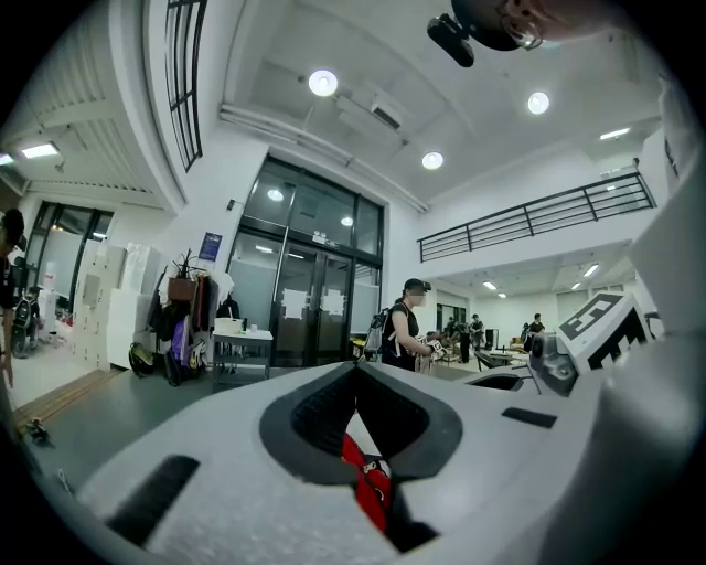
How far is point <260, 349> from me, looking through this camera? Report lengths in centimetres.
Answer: Around 253.3 cm.
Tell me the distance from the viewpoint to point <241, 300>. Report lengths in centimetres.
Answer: Around 258.0 cm.
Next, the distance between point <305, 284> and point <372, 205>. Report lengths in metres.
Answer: Around 3.116 m.
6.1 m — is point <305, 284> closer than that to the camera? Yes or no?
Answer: Yes.
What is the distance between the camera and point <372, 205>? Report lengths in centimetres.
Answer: Around 469.0 cm.
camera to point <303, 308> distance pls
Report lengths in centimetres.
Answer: Around 318.9 cm.
